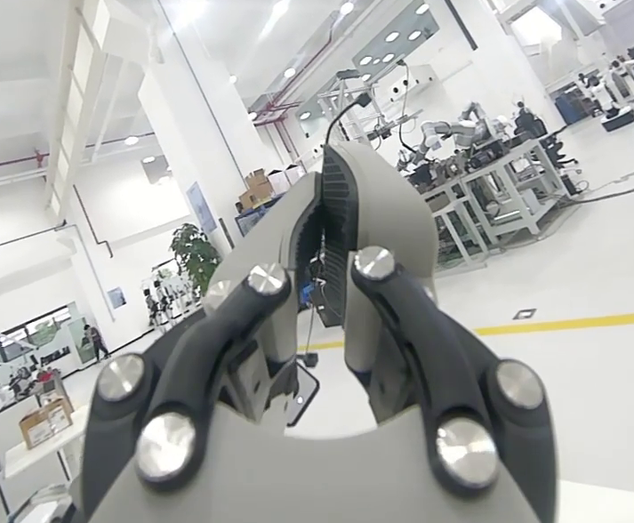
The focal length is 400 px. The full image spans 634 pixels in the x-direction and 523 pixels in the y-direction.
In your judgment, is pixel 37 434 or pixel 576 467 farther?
pixel 37 434

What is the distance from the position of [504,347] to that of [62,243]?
6755 millimetres

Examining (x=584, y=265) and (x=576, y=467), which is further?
(x=584, y=265)

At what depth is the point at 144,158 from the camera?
22.245 feet

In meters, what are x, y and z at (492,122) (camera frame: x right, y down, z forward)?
(1.885, -1.506, 3.990)

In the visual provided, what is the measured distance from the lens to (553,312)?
2404 millimetres

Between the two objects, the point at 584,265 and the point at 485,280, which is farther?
the point at 485,280

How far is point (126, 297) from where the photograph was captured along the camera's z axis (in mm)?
6550

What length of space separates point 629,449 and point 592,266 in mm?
1556

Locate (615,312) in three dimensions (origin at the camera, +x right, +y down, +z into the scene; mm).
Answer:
(1506, 225, 2100)

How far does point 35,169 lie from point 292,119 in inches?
176.95

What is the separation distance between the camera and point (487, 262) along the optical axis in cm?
375.3

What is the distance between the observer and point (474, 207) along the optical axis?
396.6cm

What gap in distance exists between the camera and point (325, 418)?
2690 mm

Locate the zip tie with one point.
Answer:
(330, 129)

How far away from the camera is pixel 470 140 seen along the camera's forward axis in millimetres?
3916

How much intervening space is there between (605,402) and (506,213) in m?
2.611

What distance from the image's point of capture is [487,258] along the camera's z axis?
3.883 meters
